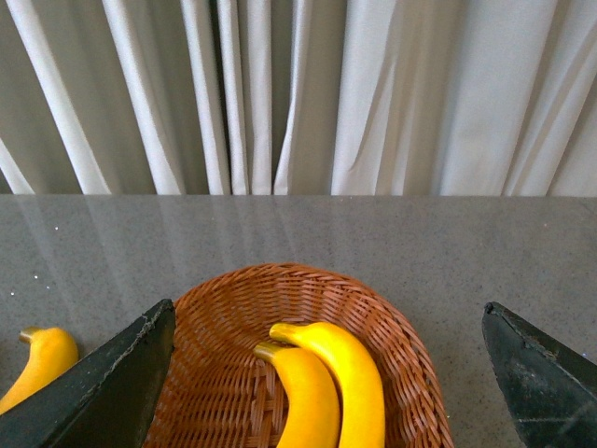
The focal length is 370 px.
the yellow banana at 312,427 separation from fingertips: 19.0 centimetres
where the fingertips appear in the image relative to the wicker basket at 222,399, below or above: above
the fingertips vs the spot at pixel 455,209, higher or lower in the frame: lower
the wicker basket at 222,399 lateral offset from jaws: 7.4 centimetres to the left
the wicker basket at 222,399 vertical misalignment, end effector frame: 21.6 centimetres down
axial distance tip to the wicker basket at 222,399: 12.5 centimetres
